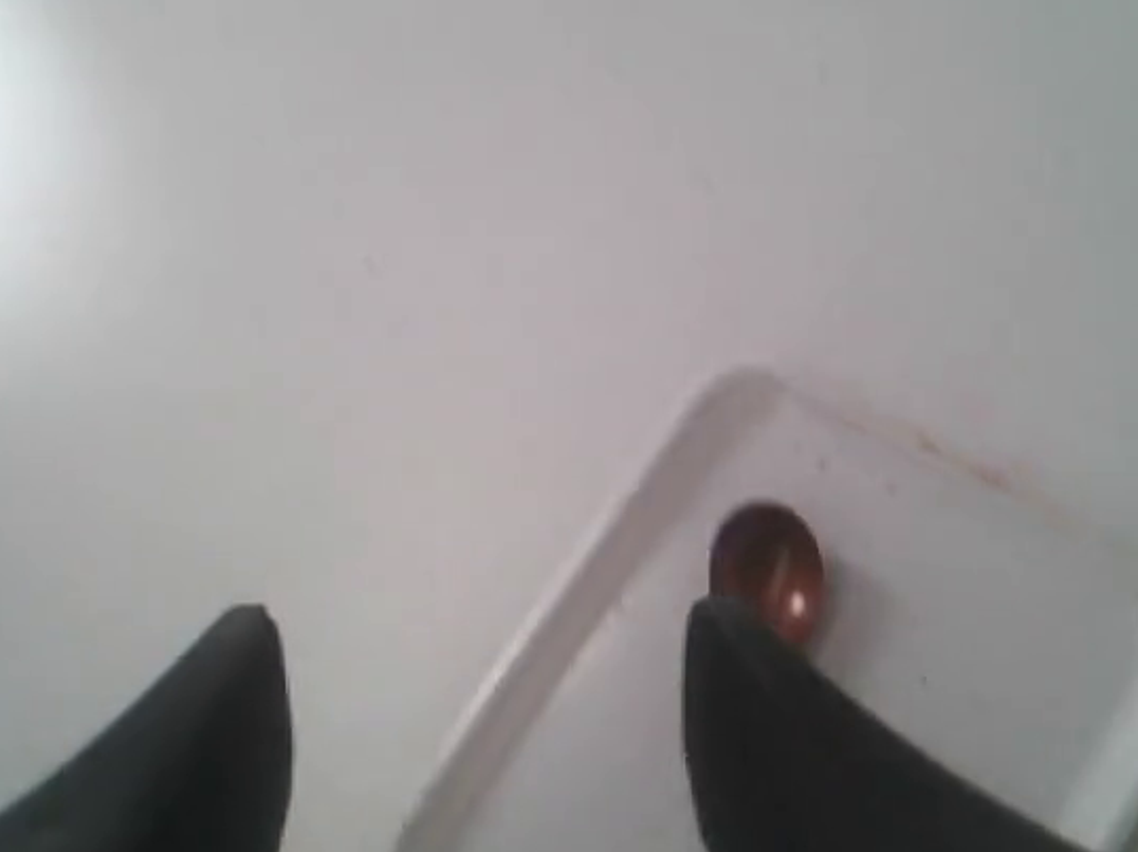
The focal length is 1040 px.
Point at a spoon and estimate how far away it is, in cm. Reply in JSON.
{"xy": [768, 565], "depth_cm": 38.7}
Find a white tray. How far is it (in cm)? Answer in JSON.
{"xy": [984, 626], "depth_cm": 37.9}
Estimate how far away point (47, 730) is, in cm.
46.2
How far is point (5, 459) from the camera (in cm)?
52.8
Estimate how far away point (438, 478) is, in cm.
46.1
